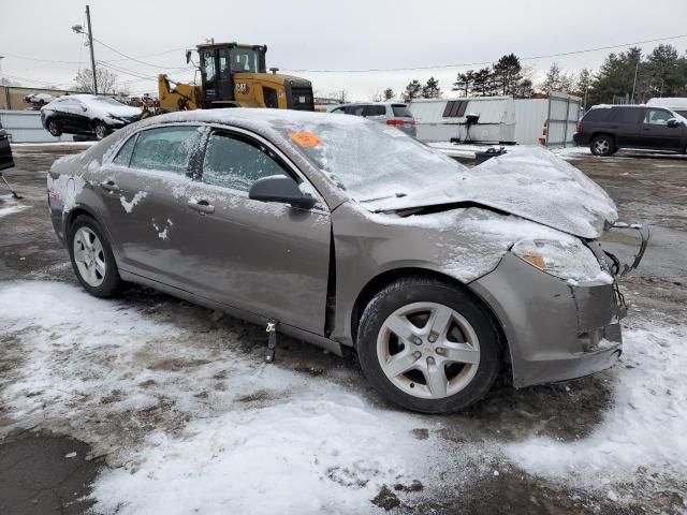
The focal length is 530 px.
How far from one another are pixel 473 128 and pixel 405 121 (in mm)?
6579

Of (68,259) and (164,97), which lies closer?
(68,259)

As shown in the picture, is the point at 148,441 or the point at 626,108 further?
the point at 626,108

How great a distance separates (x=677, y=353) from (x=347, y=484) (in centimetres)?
238

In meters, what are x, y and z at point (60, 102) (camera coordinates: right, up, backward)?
(-11.02, 6.04, -20.52)

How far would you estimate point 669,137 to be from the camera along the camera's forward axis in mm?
18219

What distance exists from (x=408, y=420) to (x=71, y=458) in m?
1.56

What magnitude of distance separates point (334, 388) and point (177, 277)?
4.50ft

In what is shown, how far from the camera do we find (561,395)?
112 inches

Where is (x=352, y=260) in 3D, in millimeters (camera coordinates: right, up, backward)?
(47, -14, -2697)

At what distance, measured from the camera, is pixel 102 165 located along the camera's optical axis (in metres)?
4.07

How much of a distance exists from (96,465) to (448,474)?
5.02 ft

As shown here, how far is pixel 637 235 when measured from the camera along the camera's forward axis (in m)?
6.80

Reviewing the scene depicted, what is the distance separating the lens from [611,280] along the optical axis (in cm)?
247

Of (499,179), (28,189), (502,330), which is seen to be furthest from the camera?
(28,189)

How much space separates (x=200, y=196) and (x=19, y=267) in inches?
113

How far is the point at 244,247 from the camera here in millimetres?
3082

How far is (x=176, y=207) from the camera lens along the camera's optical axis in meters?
3.43

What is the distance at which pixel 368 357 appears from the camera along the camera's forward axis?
269 centimetres

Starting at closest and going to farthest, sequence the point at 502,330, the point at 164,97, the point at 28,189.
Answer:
the point at 502,330, the point at 28,189, the point at 164,97

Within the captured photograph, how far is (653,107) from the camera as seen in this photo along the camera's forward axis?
714 inches

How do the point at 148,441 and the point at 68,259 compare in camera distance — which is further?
the point at 68,259

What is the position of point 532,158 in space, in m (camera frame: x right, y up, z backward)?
(1.25, 0.65, -3.47)
